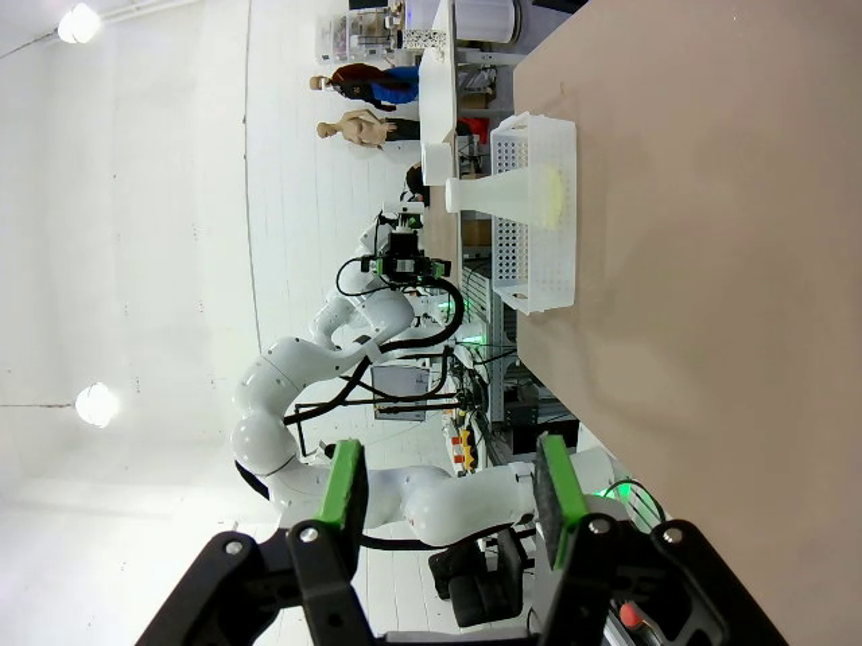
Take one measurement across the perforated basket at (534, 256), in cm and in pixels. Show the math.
Actual span ≈ 27.2 cm
Opposite edges: (534, 116), (534, 311)
Span in pixels = 311 − 116 = 195 px
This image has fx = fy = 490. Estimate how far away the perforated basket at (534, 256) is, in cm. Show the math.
Distance from the camera = focal length × actual span ÷ span in pixels = 490 × 27.2 ÷ 195 = 68.3 cm
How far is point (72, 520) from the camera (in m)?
2.999
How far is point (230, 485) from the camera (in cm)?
386.5
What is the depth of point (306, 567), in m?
0.095
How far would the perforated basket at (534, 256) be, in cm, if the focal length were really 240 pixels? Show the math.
Distance from the camera = focal length × actual span ÷ span in pixels = 240 × 27.2 ÷ 195 = 33.5 cm
